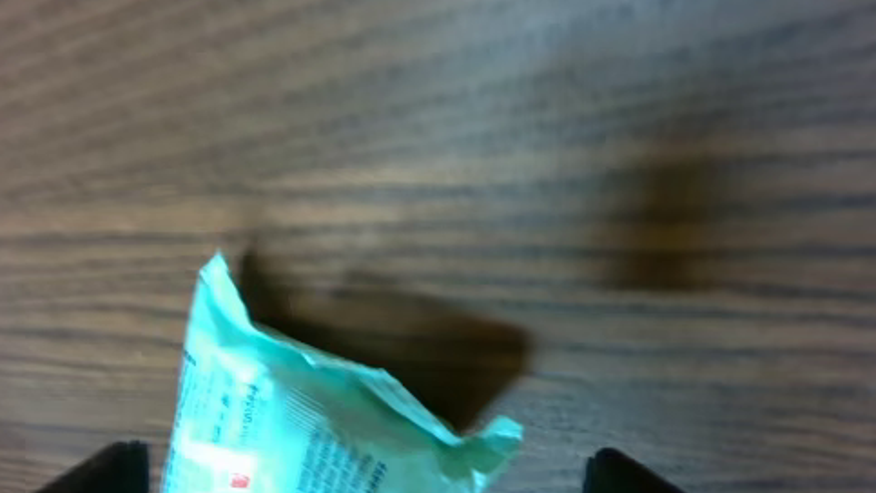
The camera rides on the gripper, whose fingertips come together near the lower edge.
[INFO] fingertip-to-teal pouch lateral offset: 1.0 centimeters to the left.
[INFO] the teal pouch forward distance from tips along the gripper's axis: 2.0 centimeters.
